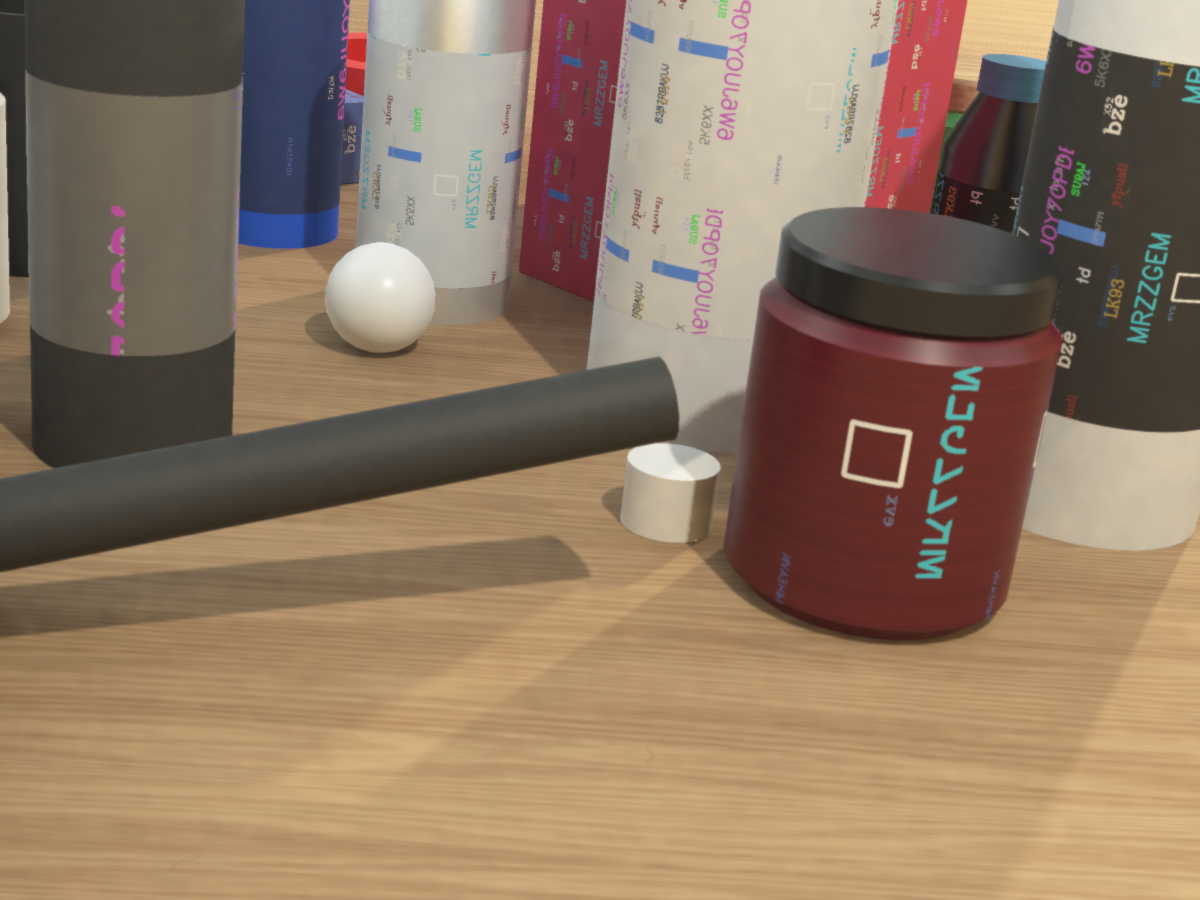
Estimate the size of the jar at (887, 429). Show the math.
True size ≈ 12.1 cm
Edge pixels: (847, 633), (931, 213)
Apparent size = √((931 − 847)² + (633 − 213)²) = 428 px
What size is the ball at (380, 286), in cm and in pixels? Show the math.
True size ≈ 3.9 cm
Edge pixels: (380, 243), (380, 352)
Apparent size = 352 − 243 = 109 px
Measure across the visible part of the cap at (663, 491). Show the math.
True size ≈ 2.7 cm
Edge pixels: (624, 487), (715, 498)
Apparent size = √((715 − 624)² + (498 − 487)²) = 92 px
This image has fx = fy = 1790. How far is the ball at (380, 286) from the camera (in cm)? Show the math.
Depth = focal length × true size / apparent size = 1790 × 3.9 / 109 = 64.0 cm
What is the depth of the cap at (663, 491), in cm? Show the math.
Depth = focal length × true size / apparent size = 1790 × 2.7 / 92 = 52.5 cm
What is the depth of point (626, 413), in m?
0.44
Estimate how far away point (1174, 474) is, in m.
0.55
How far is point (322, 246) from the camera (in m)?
0.77
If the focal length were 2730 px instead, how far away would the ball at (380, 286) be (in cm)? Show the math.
Depth = focal length × true size / apparent size = 2730 × 3.9 / 109 = 97.7 cm
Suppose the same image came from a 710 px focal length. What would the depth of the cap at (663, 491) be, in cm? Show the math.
Depth = focal length × true size / apparent size = 710 × 2.7 / 92 = 20.8 cm
